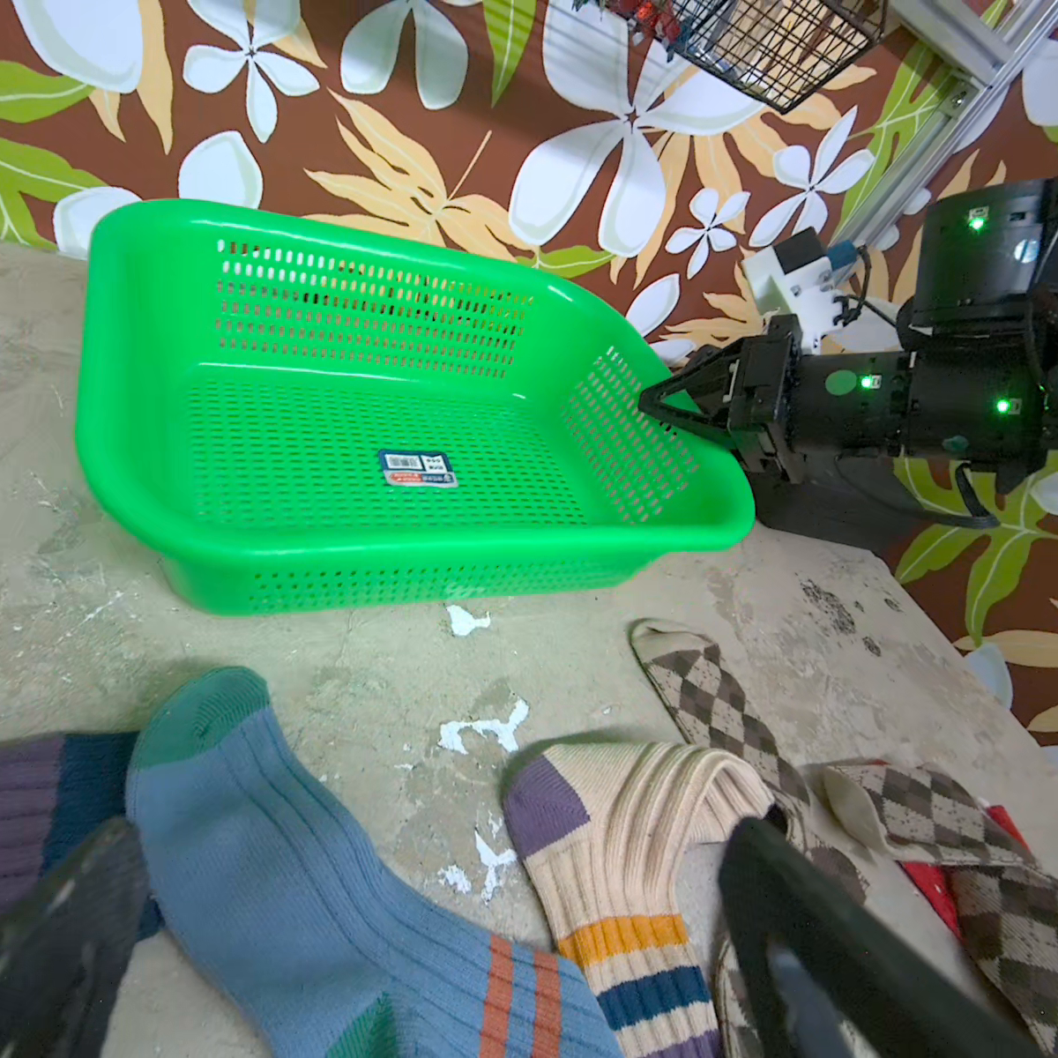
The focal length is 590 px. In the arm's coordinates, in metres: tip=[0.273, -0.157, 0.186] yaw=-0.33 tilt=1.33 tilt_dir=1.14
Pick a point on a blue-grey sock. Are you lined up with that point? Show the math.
Blue-grey sock: at (297, 870)
Where the gripper would land if it went straight down: (248, 1053)
Offset right in the picture ~ 0.004 m
Offset up in the picture ~ 0.050 m
Picture right, in the arm's axes = (cos(yaw), sin(yaw)) = (cos(-0.33), sin(-0.33)) = (0.946, -0.324)
Picture up, in the arm's axes = (-sin(yaw), cos(yaw)) = (0.324, 0.946)
Move = offset right * picture right + offset up * picture up = 0.004 * (0.946, -0.324) + 0.050 * (0.324, 0.946) = (0.020, 0.046) m
New position = tip + move = (0.273, -0.157) + (0.020, 0.046) = (0.293, -0.111) m
Distance to move = sqrt(0.020**2 + 0.046**2) = 0.050 m
Lined up (within 0.02 m)? 0.050 >= 0.02, so no
